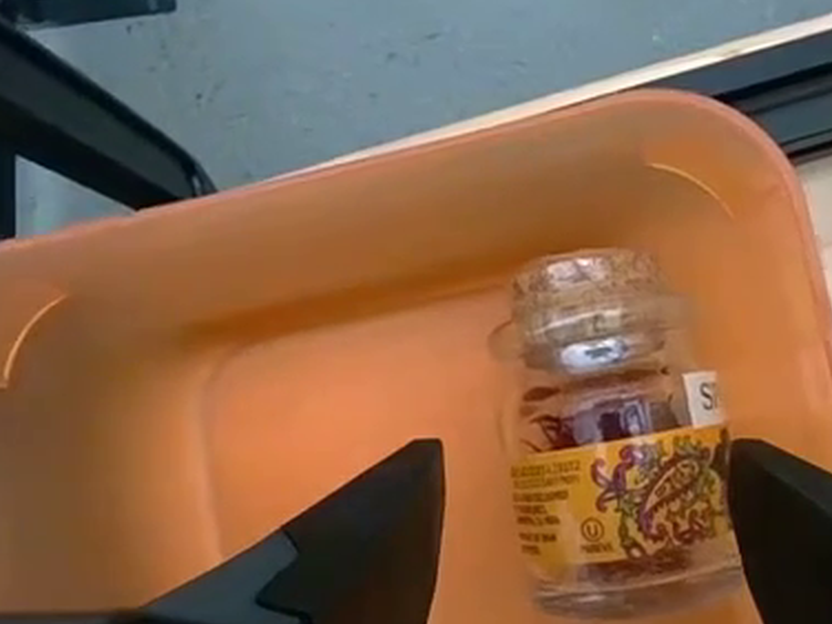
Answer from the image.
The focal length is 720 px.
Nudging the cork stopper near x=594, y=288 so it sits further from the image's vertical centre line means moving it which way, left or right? right
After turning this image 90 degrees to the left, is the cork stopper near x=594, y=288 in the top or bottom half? top
